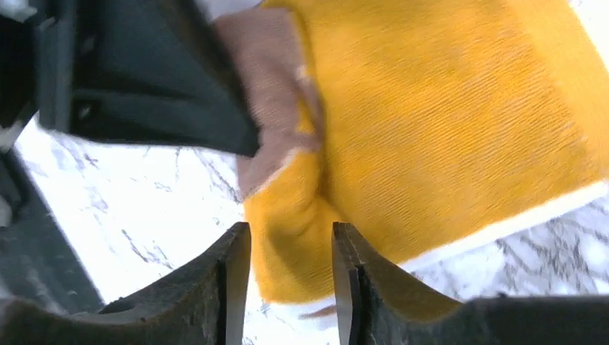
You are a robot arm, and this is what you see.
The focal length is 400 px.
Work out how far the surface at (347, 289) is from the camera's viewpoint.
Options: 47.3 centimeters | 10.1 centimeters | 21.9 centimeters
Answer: 10.1 centimeters
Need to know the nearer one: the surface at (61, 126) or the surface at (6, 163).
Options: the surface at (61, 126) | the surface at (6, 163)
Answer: the surface at (61, 126)
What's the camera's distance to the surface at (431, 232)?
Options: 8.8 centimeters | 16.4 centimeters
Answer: 16.4 centimeters
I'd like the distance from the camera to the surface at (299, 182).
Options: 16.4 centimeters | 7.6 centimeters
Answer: 16.4 centimeters
